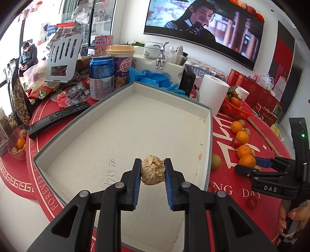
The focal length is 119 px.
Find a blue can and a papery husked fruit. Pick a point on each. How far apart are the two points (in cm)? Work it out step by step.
Blue can: at (102, 76), depth ≈ 22.6 cm
Papery husked fruit: at (152, 170), depth ≈ 9.6 cm
Offset across the image ≈ 19.3 cm
Depth offset = 22.6 − 9.6 = 13.0 cm
Distance = √(offset across the image² + depth offset²) = √(19.3² + 13.0²) = 23.3 cm
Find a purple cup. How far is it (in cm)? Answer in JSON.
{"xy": [121, 65], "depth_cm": 26.3}
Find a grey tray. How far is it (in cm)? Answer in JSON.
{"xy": [123, 135], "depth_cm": 19.5}
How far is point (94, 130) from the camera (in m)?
0.19
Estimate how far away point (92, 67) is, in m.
0.21
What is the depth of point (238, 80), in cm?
111.2
